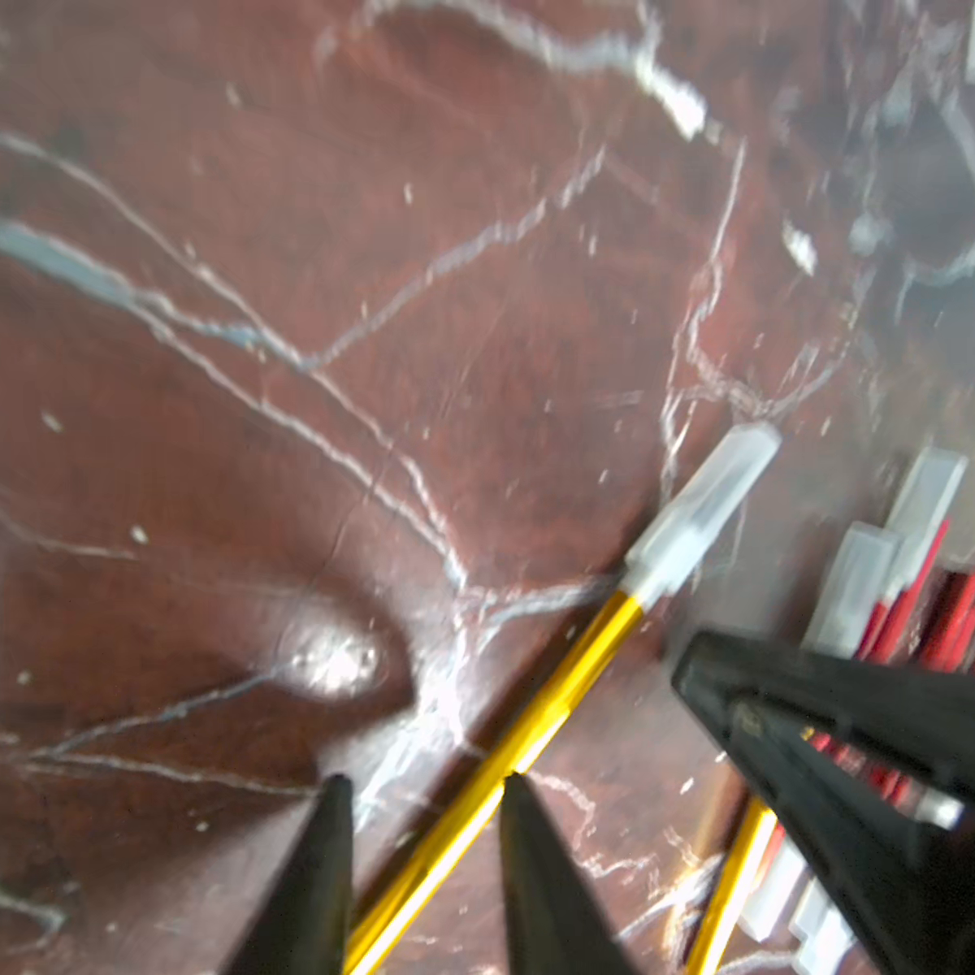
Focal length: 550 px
In the camera picture, the vertical way to aim at the cap at pixel x=705, y=509 is up.
In the pointing direction, the distance still to close between the jaws and the cap at pixel x=705, y=509 is 50 mm.
The arm's lateral step to align the jaws with the cap at pixel x=705, y=509 is 67 mm right.
